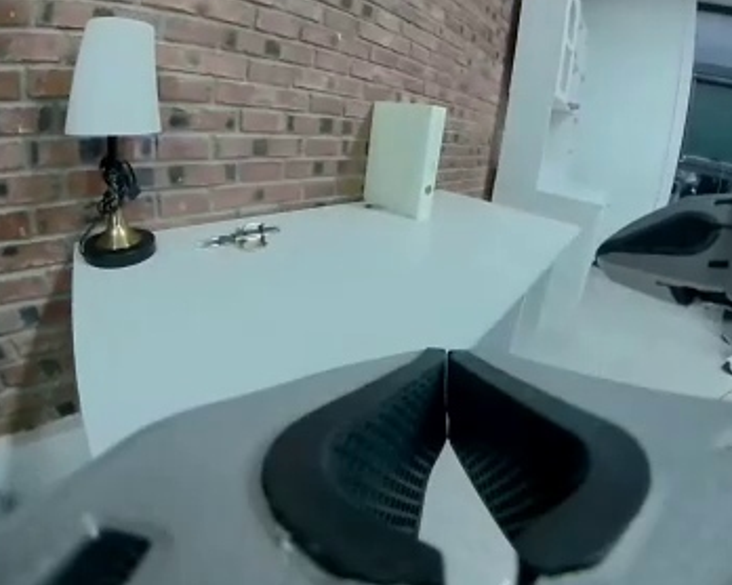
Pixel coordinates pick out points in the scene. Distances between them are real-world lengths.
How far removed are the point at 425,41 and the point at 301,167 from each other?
0.660 m

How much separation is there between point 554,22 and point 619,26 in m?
1.335

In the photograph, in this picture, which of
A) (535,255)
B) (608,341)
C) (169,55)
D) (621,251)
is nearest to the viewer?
(621,251)

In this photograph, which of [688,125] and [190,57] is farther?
[688,125]

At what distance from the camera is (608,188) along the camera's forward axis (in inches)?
76.99

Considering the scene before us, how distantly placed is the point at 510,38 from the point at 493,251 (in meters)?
1.432

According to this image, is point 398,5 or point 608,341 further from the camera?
point 608,341

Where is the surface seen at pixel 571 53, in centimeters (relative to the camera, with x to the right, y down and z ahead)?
(103.3, -120.4, 109.4)

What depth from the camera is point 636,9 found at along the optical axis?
1231 mm

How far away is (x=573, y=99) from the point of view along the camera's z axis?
141.6 centimetres

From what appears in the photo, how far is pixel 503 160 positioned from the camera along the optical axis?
1.484 metres

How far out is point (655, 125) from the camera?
153.2cm

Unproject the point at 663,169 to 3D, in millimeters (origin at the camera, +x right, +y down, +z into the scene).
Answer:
(2253, -811, 1621)

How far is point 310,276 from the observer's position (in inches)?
21.68

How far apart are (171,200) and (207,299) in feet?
1.061

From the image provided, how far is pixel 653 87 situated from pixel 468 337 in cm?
272.4

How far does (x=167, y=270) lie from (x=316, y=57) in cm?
60.7

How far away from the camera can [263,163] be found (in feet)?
2.425

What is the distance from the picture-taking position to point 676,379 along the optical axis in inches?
44.73

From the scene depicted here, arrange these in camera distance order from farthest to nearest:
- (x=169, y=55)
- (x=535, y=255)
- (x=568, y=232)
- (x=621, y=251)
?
1. (x=568, y=232)
2. (x=535, y=255)
3. (x=169, y=55)
4. (x=621, y=251)

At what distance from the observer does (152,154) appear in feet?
1.866

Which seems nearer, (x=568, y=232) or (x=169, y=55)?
(x=169, y=55)

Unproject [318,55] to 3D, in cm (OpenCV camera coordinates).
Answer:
(-15.3, -58.9, 68.0)
